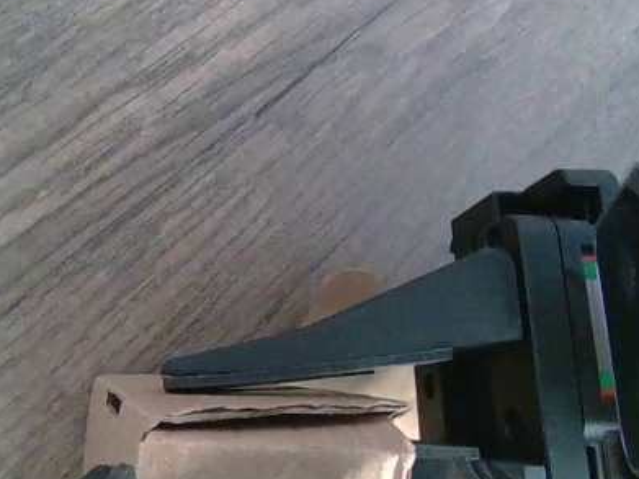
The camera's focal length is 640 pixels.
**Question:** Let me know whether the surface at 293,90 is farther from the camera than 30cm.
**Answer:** No

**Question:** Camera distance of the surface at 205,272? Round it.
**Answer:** 21cm

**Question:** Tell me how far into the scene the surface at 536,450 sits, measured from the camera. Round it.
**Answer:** 13cm

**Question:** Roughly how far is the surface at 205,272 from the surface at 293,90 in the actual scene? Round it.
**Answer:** 7cm

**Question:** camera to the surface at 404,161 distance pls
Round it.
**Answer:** 25cm

